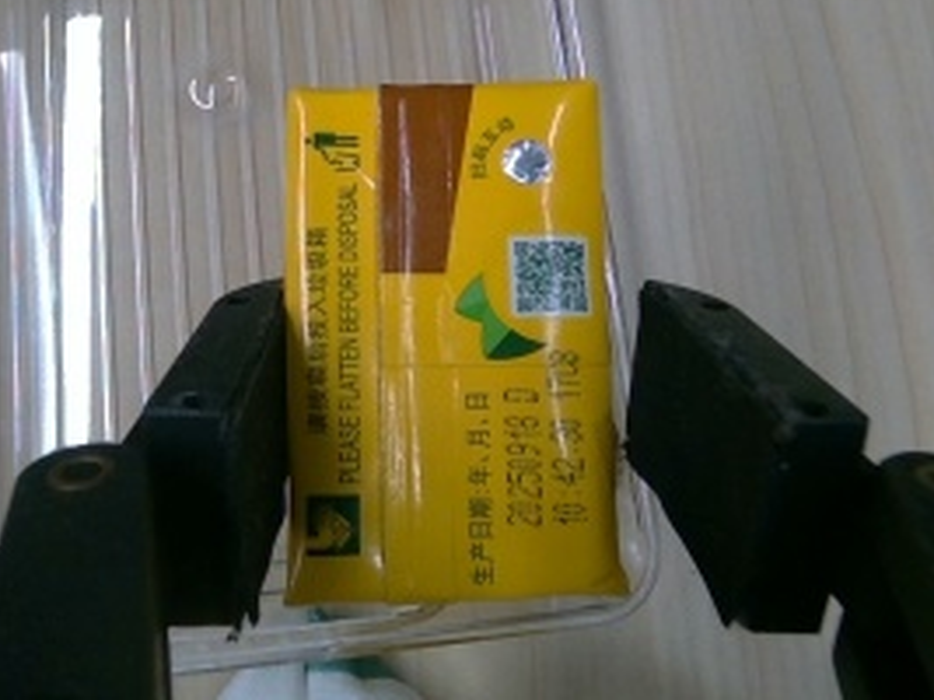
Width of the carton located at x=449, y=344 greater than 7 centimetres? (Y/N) N
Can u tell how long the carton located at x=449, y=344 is 5.2 centimetres
